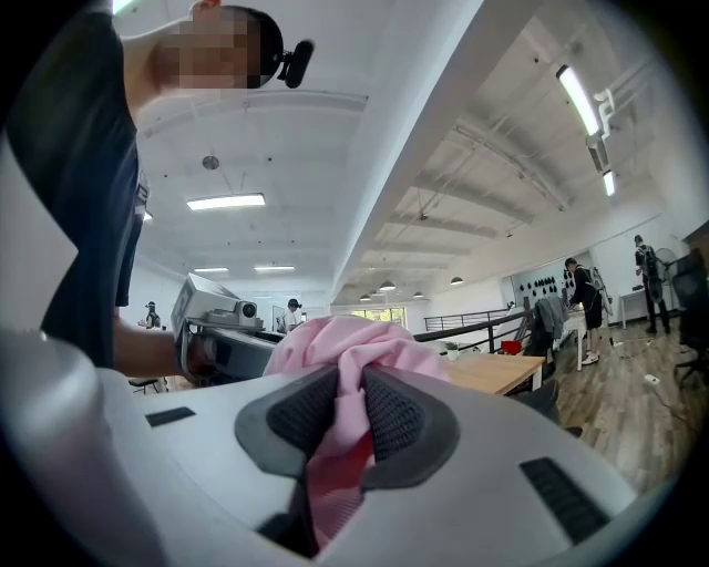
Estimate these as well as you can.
farther-by point (413,319) vs point (359,205) (meters):
4.5
point (336,157) camera range (meters):
2.3
nearest to cam (point (462,321)|point (254,182)):
point (254,182)
point (369,214) z distance from camera (meters):
1.5
depth at point (329,295) (meters):
6.2
distance between point (336,157) and point (369,214) (meters):
1.7
Distance (point (413,319), point (462,321)) (meters):
1.9
